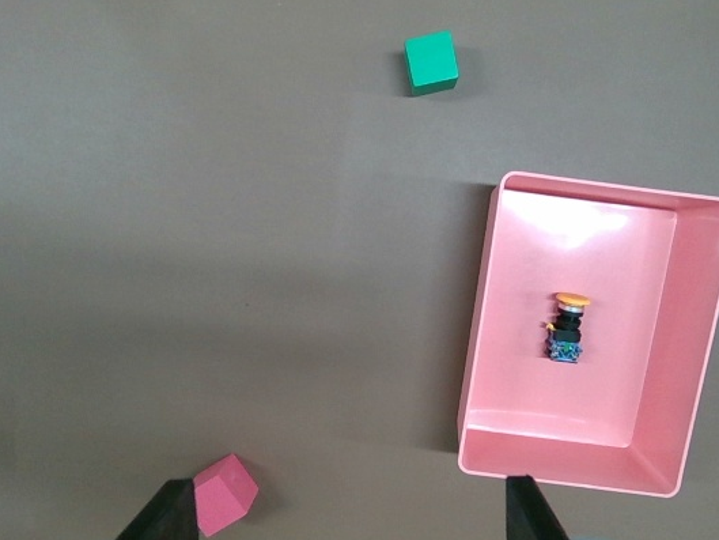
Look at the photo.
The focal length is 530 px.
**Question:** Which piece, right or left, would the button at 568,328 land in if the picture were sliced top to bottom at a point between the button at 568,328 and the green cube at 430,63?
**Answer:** Right

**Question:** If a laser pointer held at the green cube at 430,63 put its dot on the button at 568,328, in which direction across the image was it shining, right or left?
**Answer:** Right

